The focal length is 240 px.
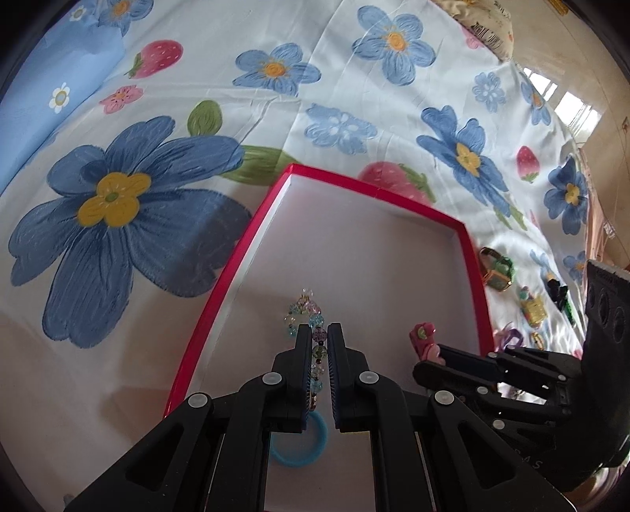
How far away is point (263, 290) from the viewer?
0.17 meters

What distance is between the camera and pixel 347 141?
317 mm

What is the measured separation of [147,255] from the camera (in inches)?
5.89

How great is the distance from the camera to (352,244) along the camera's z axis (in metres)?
0.22

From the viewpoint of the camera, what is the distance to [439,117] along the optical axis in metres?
0.39

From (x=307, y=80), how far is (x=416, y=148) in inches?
8.57

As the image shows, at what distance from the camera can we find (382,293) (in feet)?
0.65

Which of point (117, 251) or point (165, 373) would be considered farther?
point (117, 251)

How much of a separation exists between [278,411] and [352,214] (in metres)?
0.21

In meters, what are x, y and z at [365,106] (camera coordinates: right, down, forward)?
(0.082, -0.289, 0.354)

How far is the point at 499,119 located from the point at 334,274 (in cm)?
60.4

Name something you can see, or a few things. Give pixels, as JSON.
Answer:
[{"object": "bedsheet", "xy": [347, 51]}]

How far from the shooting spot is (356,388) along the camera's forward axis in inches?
3.01

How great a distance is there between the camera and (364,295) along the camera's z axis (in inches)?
7.58

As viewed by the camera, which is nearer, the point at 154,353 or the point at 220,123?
the point at 154,353

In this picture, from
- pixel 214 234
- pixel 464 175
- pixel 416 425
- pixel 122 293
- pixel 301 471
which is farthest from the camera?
pixel 464 175

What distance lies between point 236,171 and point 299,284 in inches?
5.36

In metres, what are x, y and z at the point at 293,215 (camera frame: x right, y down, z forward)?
(-0.024, -0.051, 0.224)
